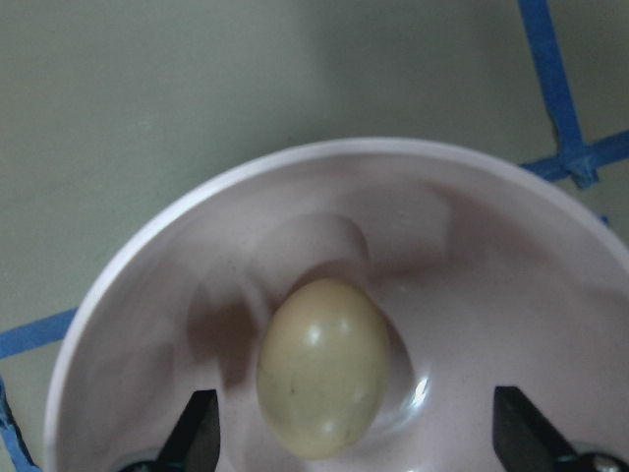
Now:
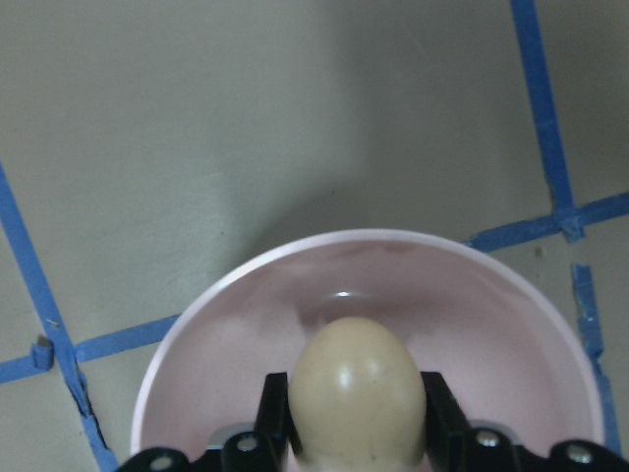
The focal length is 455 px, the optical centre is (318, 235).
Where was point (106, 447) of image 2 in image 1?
[32, 464]
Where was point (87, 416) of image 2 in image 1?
[7, 426]
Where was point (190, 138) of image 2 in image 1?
[113, 77]
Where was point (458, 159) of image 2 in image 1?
[441, 92]
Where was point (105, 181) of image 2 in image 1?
[13, 135]
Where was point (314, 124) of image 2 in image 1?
[264, 54]
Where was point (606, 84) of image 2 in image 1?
out of view
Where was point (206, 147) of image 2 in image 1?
[133, 89]
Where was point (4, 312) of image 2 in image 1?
out of view
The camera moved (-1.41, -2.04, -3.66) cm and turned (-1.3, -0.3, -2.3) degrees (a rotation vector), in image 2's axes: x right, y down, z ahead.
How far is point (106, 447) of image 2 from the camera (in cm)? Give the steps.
In image 1: (32, 464)
Lens distortion: small
Corrected for the turn = (32, 464) rotated by (1.3, 0.3, 2.3) degrees = (30, 439)
Disparity in x = 30 - 106 = -76 px
Pixels from centre = 30 - 318 = -288 px
Depth = (focal length * move right - pixels from centre * move ahead) / disparity = (455 * (-1.41) - (-288) * (-3.66)) / (-76) = (-641.55 - 1054.08) / (-76) = -1695.63 / (-76) = 22.3 cm
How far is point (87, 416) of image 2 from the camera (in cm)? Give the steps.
In image 1: (7, 426)
Lens distortion: small
Corrected for the turn = (7, 426) rotated by (1.3, 0.3, 2.3) degrees = (6, 401)
Disparity in x = 6 - 87 = -81 px
Pixels from centre = 6 - 318 = -312 px
Depth = (focal length * move right - pixels from centre * move ahead) / disparity = (455 * (-1.41) - (-312) * (-3.66)) / (-81) = (-641.55 - 1141.92) / (-81) = -1783.47 / (-81) = 22.0 cm
